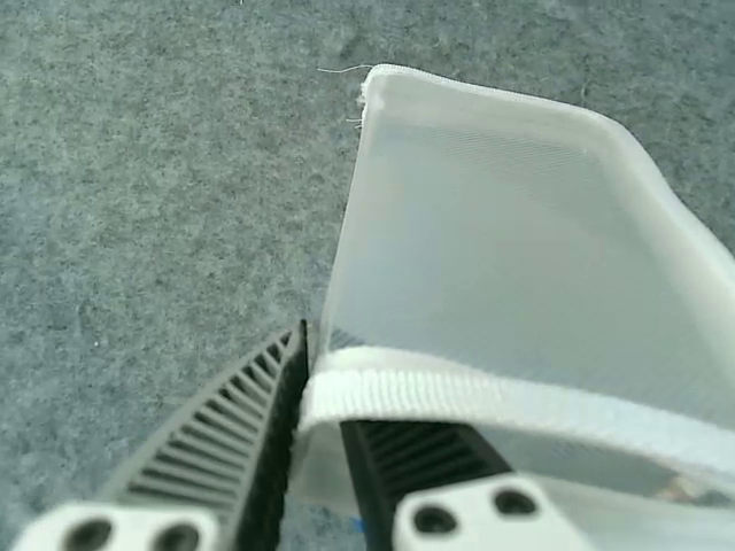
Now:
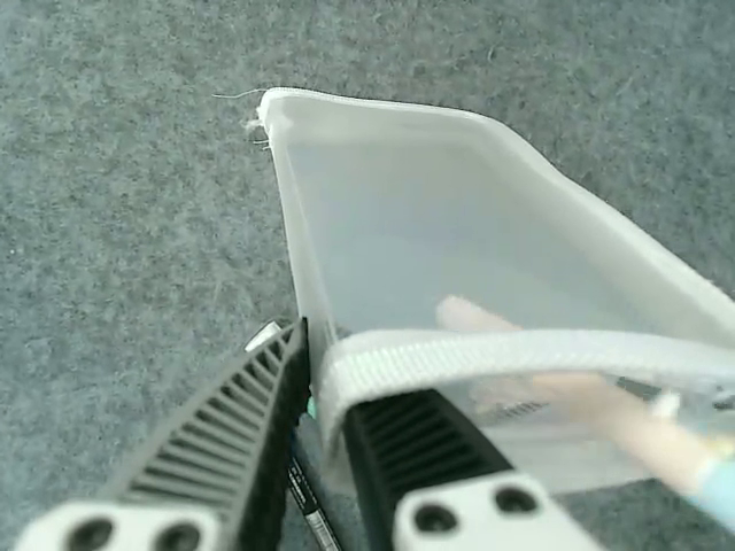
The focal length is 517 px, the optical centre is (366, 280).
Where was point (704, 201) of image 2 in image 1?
out of view
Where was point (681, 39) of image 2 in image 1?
out of view
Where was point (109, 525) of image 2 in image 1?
on the gripper
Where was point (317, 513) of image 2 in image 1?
out of view
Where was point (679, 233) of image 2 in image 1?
out of view
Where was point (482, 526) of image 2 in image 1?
on the gripper
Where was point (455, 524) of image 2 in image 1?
on the gripper
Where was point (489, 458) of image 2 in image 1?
on the gripper
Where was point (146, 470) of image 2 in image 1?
on the gripper
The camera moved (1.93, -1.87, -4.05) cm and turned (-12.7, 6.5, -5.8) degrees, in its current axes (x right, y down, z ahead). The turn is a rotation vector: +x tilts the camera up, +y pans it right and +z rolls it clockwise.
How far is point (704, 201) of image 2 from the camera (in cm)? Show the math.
Match in image 1: out of view, so can't triangulate
Depth by eye ≈ 29.0 cm
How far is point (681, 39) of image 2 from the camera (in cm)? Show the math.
Match in image 1: out of view, so can't triangulate
Depth by eye ≈ 29.0 cm
